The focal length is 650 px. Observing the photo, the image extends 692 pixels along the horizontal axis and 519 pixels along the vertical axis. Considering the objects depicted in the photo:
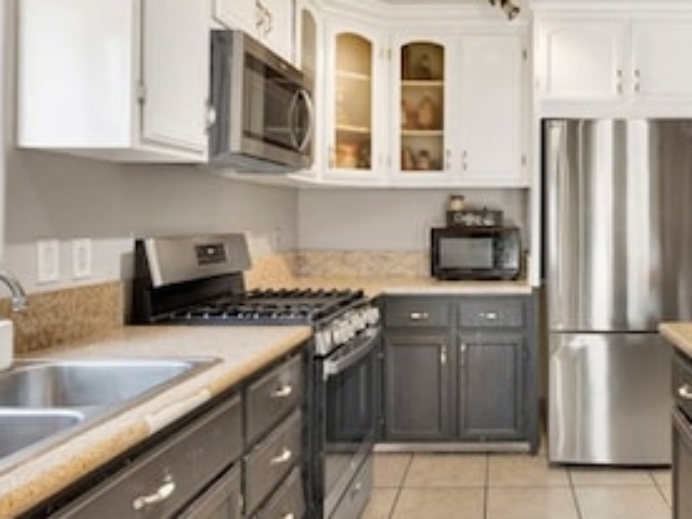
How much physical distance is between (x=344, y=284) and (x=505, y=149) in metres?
1.19

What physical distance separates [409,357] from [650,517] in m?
1.38

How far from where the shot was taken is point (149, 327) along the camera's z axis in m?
2.35

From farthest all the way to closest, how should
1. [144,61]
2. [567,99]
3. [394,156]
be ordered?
1. [394,156]
2. [567,99]
3. [144,61]

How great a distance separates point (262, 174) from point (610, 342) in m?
1.82

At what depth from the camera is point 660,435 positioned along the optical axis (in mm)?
2982

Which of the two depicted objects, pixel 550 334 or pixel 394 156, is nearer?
pixel 550 334

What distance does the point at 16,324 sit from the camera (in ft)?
6.33

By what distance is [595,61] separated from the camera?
3.05 m

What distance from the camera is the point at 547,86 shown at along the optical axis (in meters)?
3.13

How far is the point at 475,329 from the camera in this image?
10.9 ft

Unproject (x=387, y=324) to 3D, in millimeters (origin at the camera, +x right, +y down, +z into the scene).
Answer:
(252, 330, 3415)

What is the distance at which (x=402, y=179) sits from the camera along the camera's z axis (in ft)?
12.2

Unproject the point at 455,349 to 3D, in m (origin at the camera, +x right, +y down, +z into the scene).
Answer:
(0.59, 0.46, 3.35)

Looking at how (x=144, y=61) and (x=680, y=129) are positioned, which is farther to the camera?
(x=680, y=129)

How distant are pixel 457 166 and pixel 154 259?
1.81m

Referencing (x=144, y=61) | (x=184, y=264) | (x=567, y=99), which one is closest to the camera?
(x=144, y=61)

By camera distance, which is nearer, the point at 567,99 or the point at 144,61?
the point at 144,61

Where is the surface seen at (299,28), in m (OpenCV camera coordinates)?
(-0.17, -1.04, 3.01)

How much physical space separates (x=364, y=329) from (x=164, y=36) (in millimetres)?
1404

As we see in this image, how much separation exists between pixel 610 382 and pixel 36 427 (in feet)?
8.06

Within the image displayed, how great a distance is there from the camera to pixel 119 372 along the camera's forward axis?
1.80 meters

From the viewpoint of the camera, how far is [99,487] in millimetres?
1224
